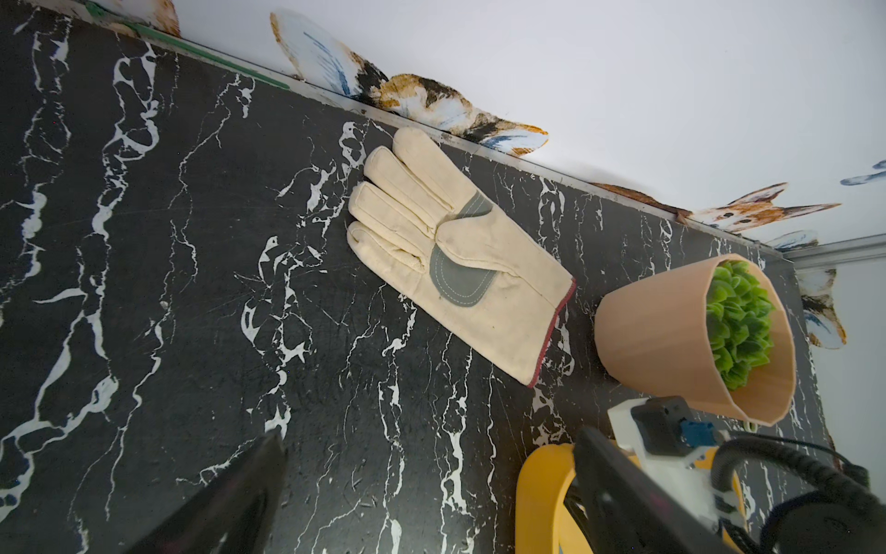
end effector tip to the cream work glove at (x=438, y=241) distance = 20.8 cm
